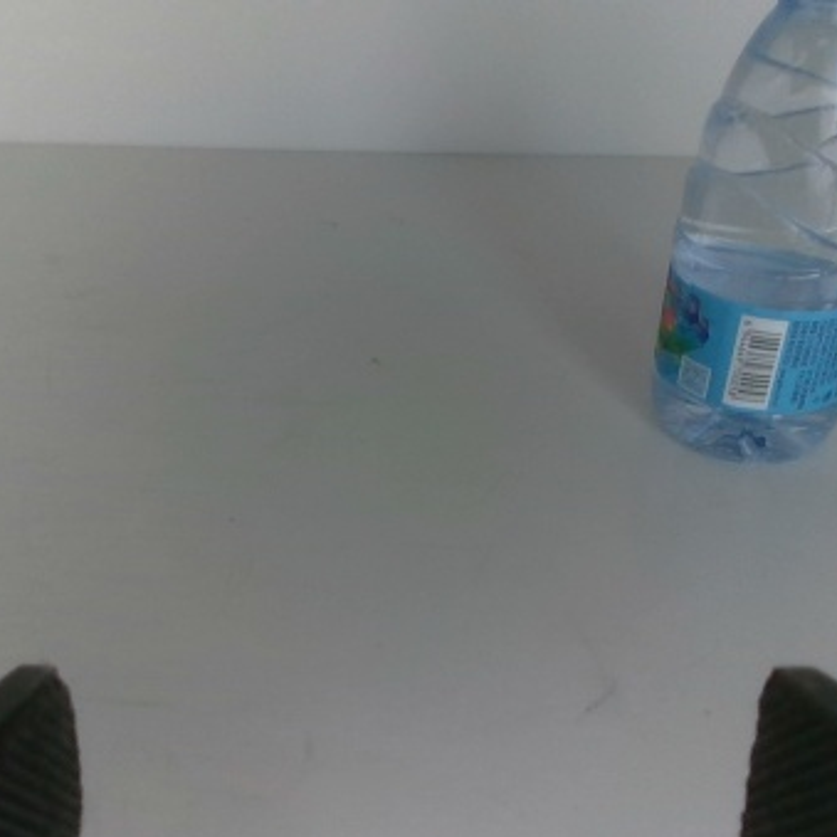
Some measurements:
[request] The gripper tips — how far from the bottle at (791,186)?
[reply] 263 mm.
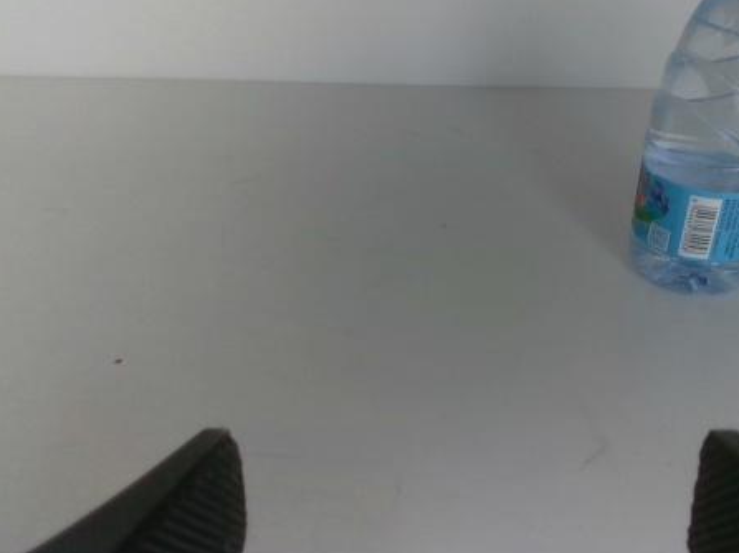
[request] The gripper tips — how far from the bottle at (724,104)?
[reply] 262 mm.
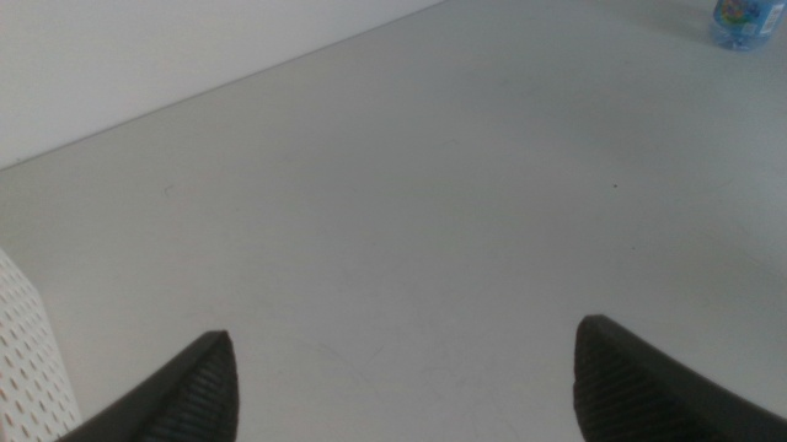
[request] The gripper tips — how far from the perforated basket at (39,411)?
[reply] 330 mm.
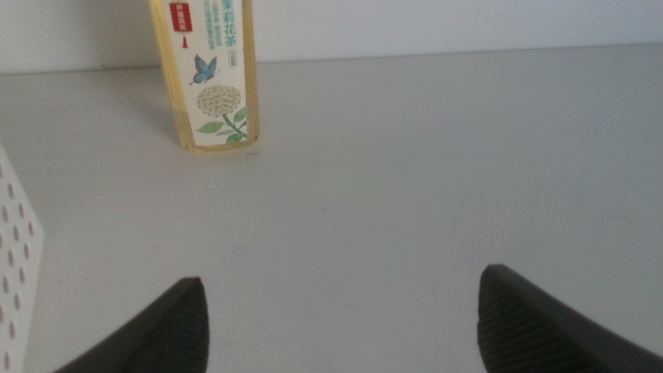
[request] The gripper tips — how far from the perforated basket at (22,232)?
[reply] 217 mm.
